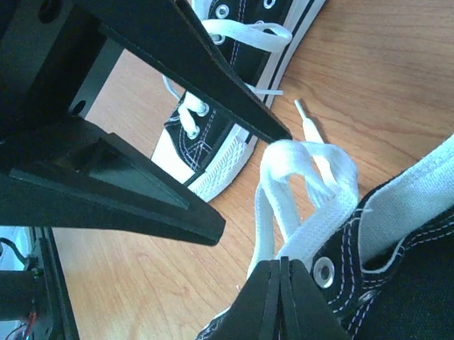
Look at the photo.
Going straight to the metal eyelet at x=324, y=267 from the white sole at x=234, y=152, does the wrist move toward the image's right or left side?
Right.
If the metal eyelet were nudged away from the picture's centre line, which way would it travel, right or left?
Right.
